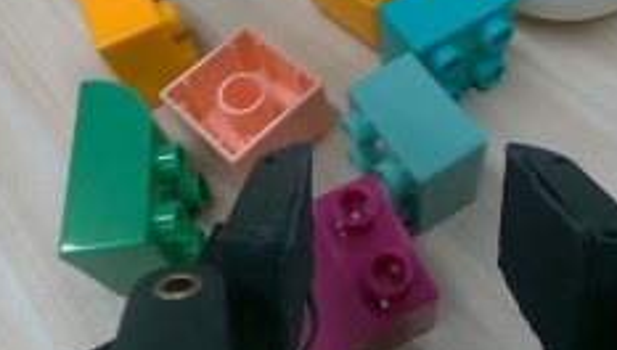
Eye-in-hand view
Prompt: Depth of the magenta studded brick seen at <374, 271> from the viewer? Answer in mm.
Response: I'd say 120 millimetres.

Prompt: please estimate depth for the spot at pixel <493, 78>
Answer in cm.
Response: Close to 16.4 centimetres.

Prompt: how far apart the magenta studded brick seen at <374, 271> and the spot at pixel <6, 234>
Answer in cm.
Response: Around 11.1 centimetres.

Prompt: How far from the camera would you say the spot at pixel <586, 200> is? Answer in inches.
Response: Roughly 3.0 inches.

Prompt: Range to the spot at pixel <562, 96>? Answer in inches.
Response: About 6.4 inches from the camera.

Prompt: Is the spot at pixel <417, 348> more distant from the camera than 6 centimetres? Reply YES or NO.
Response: YES.

